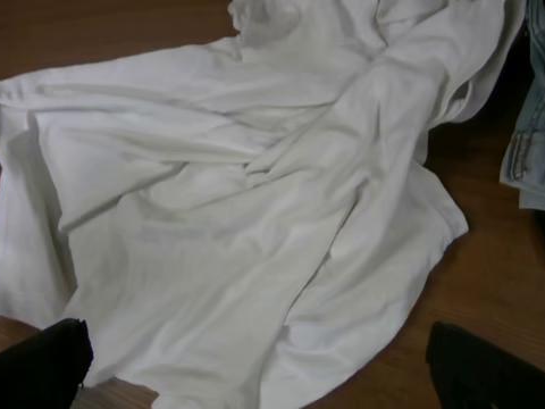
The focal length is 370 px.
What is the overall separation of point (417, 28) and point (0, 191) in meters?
0.537

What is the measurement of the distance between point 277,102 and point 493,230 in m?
0.210

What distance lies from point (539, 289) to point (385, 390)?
138 mm

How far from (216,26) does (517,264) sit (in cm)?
34.8

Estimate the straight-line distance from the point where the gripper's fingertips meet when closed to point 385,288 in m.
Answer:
0.219

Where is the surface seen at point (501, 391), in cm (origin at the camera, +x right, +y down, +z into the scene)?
(4.3, 3.5, 7.1)

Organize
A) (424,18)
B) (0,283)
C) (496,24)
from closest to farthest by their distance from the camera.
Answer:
1. (496,24)
2. (424,18)
3. (0,283)

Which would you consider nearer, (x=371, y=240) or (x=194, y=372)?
(x=371, y=240)

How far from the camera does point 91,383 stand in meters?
0.403

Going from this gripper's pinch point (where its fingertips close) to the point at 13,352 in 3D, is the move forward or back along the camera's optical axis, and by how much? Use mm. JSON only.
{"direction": "back", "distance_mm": 27}

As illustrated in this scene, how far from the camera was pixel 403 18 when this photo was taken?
31.0 centimetres

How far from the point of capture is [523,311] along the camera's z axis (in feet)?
0.888

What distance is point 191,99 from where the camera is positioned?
0.386 meters

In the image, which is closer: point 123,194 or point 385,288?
point 385,288

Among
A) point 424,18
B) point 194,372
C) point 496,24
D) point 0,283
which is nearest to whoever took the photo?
point 496,24

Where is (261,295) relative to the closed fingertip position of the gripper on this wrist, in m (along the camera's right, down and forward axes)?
(-0.006, 0.050, 0.246)

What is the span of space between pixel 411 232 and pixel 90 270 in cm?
34.8

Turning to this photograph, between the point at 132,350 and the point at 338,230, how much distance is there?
25.4 centimetres

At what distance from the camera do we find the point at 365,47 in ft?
1.065

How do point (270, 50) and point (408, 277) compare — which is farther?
point (270, 50)

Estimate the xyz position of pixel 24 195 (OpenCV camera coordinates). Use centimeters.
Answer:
(-32.6, -1.1, 46.8)

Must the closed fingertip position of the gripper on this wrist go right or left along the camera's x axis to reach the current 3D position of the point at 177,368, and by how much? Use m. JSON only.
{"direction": "left", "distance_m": 0.091}

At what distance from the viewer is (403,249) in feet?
0.961

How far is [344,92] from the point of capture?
325mm

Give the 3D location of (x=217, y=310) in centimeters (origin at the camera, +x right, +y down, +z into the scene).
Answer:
(-5.4, 10.3, 35.6)

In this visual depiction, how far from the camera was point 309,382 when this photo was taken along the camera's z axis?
316 millimetres

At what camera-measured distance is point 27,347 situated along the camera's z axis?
0.232 feet
